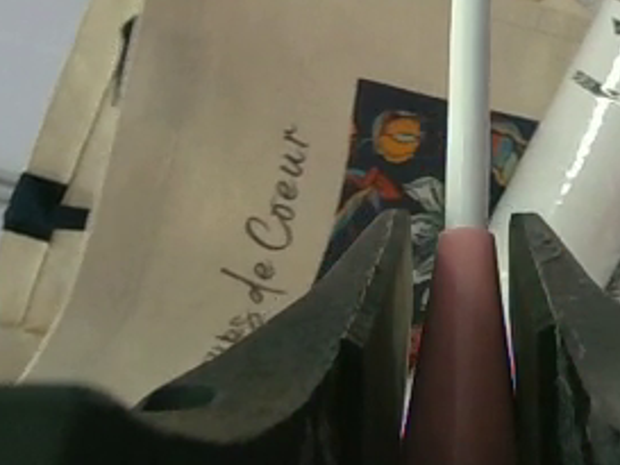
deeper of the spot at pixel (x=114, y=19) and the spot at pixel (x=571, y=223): the spot at pixel (x=114, y=19)
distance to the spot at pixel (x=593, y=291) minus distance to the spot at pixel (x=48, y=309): -48 cm
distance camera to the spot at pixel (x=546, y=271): 11 cm
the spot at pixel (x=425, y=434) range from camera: 11 cm
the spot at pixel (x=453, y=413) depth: 11 cm
